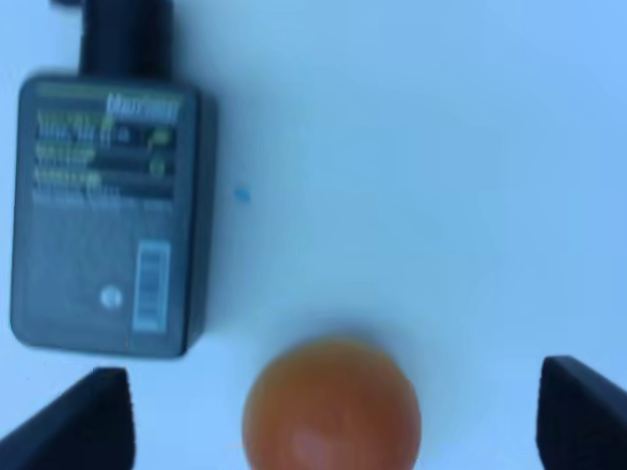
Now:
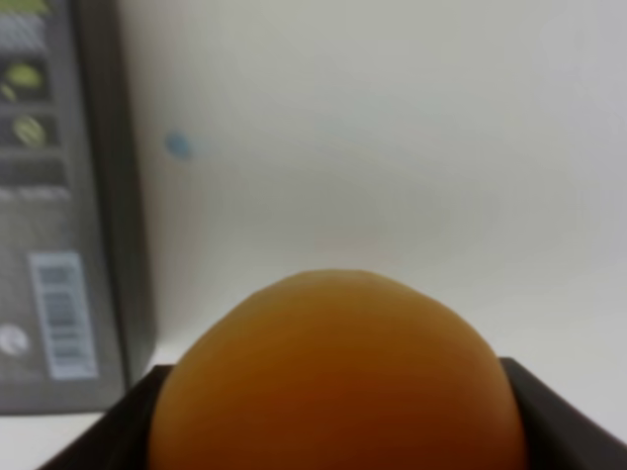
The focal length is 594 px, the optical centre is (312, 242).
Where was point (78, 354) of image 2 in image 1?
[155, 313]
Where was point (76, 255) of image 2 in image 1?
[167, 247]
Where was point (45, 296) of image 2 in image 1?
[142, 270]
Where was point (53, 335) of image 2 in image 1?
[141, 298]
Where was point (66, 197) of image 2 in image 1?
[170, 210]
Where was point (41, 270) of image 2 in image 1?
[144, 253]
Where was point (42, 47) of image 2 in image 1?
[175, 121]
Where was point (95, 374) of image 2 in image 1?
[163, 330]
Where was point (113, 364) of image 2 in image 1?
[174, 324]
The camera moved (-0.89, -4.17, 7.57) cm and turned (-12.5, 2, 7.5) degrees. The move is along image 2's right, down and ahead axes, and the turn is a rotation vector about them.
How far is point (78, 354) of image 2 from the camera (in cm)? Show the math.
In image 1: (155, 313)
Lens distortion: small
Without the rotation = (155, 313) rotated by (12.5, -2, -7.5) degrees = (136, 205)
Shift in y = 205 - 354 = -149 px
Pixels from centre = 205 - 242 = -37 px
Depth = (focal length * move down - pixels from centre * move ahead) / shift = (594 * (-4.17) - (-37) * 7.57) / (-149) = (-2476.98 - (-280.09)) / (-149) = -2196.89 / (-149) = 14.7 cm
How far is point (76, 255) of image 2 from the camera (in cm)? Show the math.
In image 1: (167, 247)
Lens distortion: small
Without the rotation = (167, 247) rotated by (12.5, -2, -7.5) degrees = (135, 136)
Shift in y = 136 - 255 = -119 px
Pixels from centre = 136 - 242 = -106 px
Depth = (focal length * move down - pixels from centre * move ahead) / shift = (594 * (-4.17) - (-106) * 7.57) / (-119) = (-2476.98 - (-802.42)) / (-119) = -1674.56 / (-119) = 14.1 cm
